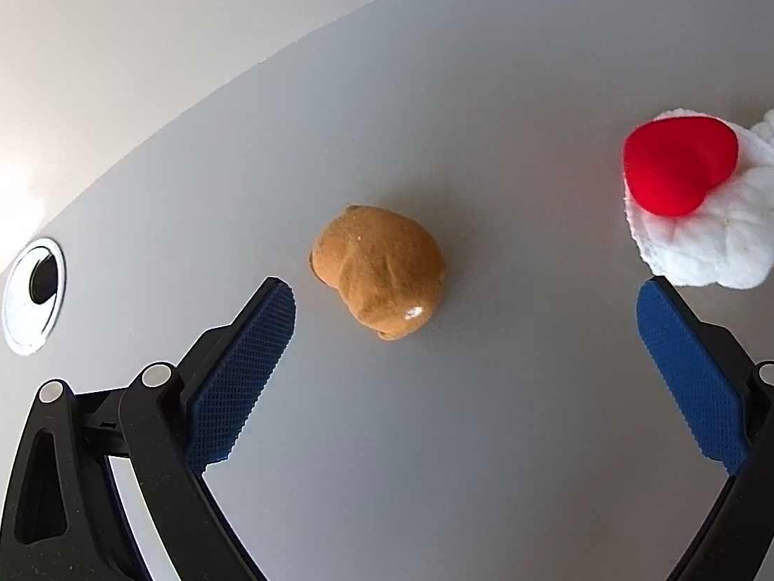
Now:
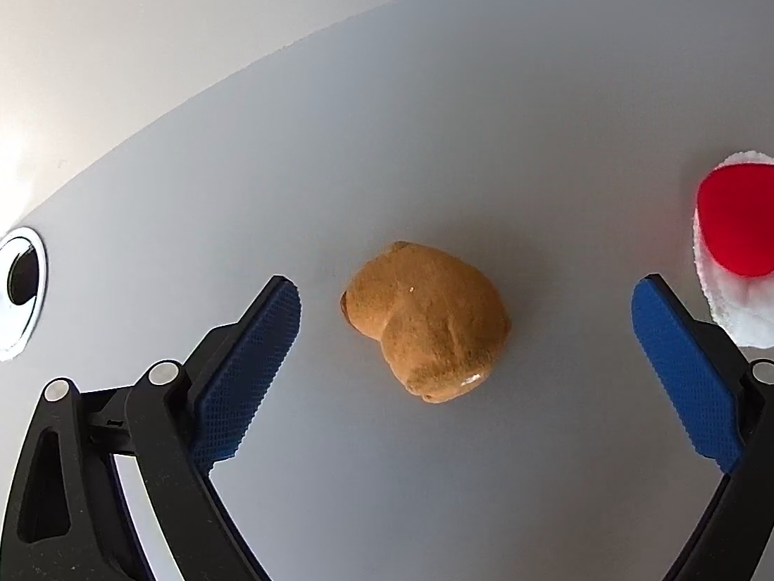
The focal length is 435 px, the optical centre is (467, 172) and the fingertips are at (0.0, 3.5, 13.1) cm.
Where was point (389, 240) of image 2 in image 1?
[346, 206]
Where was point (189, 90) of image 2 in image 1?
[185, 103]
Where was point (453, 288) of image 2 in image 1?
[391, 234]
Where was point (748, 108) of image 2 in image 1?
[688, 73]
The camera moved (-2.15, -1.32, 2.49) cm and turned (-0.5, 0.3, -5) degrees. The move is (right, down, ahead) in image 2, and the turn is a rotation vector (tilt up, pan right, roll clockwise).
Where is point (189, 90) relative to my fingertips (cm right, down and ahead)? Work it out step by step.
In image 1: (185, 103)
Lens distortion: too large to triangulate
Depth ≈ 16.8 cm
Right of the camera ≈ -12.8 cm
Down from the camera ≈ -3.8 cm
Offset = (right, down, depth) − fingertips = (-12.8, -3.8, 16.8) − (0.0, 3.5, 13.1) = (-12.8, -7.3, 3.7) cm
Is that point where the fingertips would close? no
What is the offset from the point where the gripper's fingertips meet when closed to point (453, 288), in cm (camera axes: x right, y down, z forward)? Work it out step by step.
In image 1: (391, 234)
Lens distortion: small
With the camera's turn undone = (391, 234) rotated by (0.5, -0.3, 5) degrees = (384, 223)
Parallax in x = 384 − 453 = -69 px
Pixels from centre = 384 − 467 = -83 px
Depth = (focal length × move right − pixels from centre × move ahead) ÷ parallax = (435 × (-2.15) − (-83) × 2.49) ÷ (-69) = (-935.25 − (-206.67)) ÷ (-69) = -728.58 ÷ (-69) = 10.6 cm
Right of the camera = (x − centre x) × depth ÷ focal length = (453 − 467) × 10.6 ÷ 435 = -0.3 cm
Down from the camera = (y − centre y) × depth ÷ focal length = (288 − 172) × 10.6 ÷ 435 = 2.8 cm
Offset = (right, down, depth) − fingertips = (-0.3, 2.8, 10.6) − (0.0, 3.5, 13.1) = (-0.3, -0.7, -2.5) cm
Is that point where the fingertips would close? maybe
